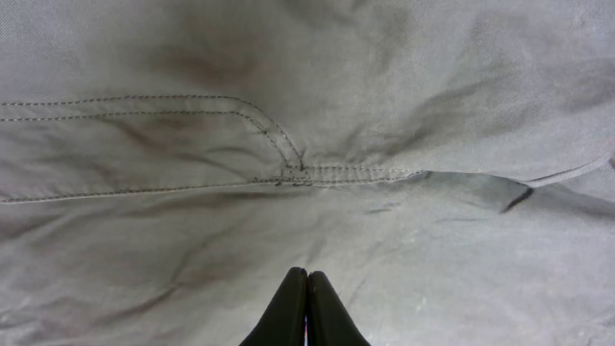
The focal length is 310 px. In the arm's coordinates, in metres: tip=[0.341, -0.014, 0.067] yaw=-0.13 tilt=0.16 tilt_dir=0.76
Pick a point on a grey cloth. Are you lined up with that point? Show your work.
Grey cloth: at (246, 138)
Where the gripper would land: (293, 190)
Gap right in the picture ≈ -0.023 m
Gap up in the picture ≈ 0.029 m
Picture right, in the arm's axes = (cos(yaw), sin(yaw)) = (cos(-0.13), sin(-0.13)) = (0.992, -0.130)
Picture up, in the arm's axes = (-sin(yaw), cos(yaw)) = (0.130, 0.992)
Move = gap right × picture right + gap up × picture up = -0.023 × (0.992, -0.130) + 0.029 × (0.130, 0.992) = (-0.019, 0.032) m
New position = tip + move = (0.341, -0.014) + (-0.019, 0.032) = (0.322, 0.018) m
Length of the move = √((-0.019)² + 0.032²) = 0.037 m
Lined up (within 0.02 m)? 0.037 ≥ 0.02, so no
